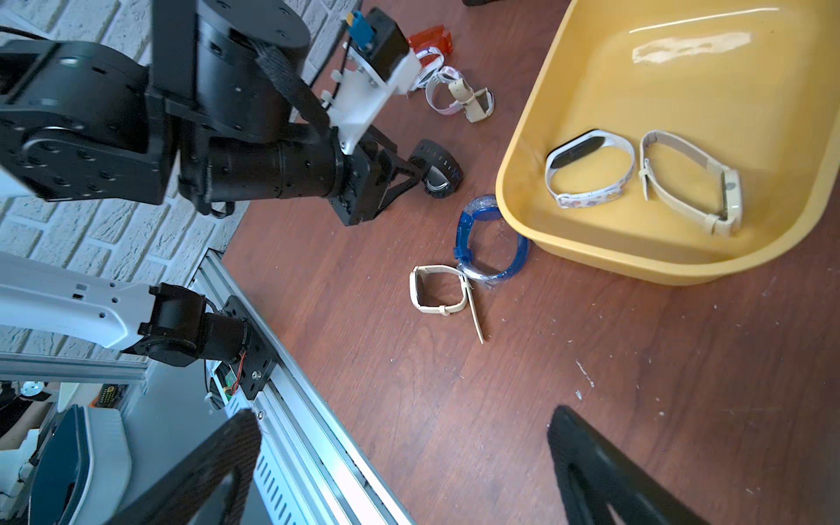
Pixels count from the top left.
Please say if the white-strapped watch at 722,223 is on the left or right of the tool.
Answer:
Right
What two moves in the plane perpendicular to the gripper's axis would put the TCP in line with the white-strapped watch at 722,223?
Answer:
Right by 20.4 cm and up by 2.1 cm
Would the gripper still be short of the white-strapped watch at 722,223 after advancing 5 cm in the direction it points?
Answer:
Yes
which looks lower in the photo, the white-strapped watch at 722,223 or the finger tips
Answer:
The finger tips
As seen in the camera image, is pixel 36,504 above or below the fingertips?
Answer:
Below
